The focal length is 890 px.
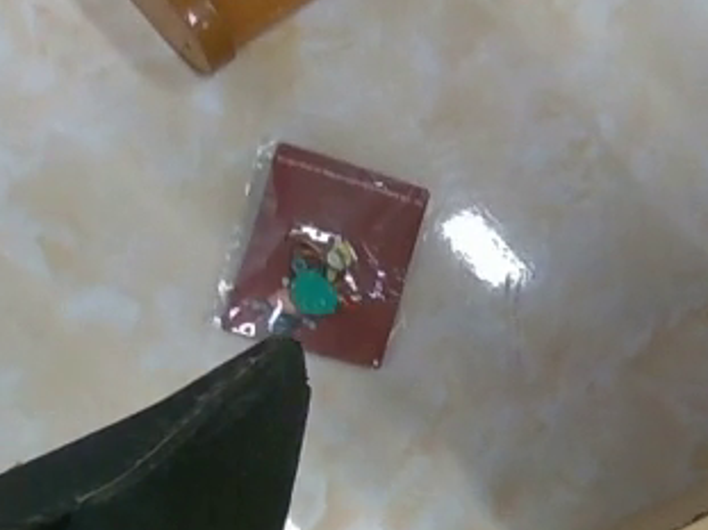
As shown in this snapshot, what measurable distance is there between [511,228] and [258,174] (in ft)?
0.328

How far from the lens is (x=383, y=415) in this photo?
334 millimetres

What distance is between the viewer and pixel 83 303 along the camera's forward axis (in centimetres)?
32.2

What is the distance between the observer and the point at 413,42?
1.164ft

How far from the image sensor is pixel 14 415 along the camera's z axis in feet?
1.031

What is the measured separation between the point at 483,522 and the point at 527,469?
0.026 m

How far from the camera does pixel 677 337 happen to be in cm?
35.9

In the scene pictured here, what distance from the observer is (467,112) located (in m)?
0.355

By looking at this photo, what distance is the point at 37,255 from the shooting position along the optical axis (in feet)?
1.055

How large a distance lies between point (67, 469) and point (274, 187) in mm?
234

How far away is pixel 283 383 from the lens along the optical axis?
0.461ft

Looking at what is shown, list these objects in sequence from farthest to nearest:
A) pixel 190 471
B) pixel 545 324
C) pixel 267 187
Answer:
pixel 545 324 > pixel 267 187 > pixel 190 471

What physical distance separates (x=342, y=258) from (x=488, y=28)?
4.59 inches

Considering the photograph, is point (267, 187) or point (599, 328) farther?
point (599, 328)

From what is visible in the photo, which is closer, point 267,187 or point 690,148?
point 267,187

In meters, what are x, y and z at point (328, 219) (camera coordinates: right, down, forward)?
(-0.008, -0.017, 0.329)

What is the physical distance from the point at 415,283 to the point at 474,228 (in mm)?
33

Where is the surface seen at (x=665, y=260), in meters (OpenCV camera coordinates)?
(0.132, -0.002, 0.362)

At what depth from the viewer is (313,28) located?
34.9cm

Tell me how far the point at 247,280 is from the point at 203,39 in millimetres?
84

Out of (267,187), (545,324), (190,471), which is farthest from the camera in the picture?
(545,324)

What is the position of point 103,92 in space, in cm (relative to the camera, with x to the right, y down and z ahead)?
(-8.7, -6.1, 33.2)
